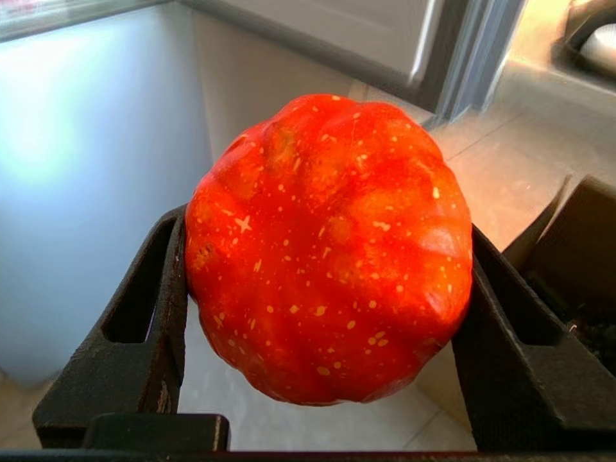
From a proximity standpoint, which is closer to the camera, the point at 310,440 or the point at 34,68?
the point at 34,68

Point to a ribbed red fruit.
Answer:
(326,251)

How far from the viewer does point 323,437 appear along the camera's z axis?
3.216ft

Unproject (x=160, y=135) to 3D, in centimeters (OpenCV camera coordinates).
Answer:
(-30.2, -19.4, 83.2)

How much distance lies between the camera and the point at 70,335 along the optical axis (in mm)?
940

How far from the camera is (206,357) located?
1.083 m

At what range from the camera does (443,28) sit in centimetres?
37.8

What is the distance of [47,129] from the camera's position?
66.8 cm

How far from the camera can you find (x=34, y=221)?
0.733 meters

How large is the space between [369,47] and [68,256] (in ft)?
2.365

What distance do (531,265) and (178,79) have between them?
1015 millimetres

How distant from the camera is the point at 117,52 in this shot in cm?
68.7

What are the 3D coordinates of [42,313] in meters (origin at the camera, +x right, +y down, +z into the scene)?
(-0.570, 0.177, 0.852)

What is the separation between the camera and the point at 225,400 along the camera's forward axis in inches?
40.18

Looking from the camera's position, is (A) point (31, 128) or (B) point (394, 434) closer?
(A) point (31, 128)

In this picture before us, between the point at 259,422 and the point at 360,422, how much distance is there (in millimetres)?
243

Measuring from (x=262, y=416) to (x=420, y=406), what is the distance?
39.4 cm
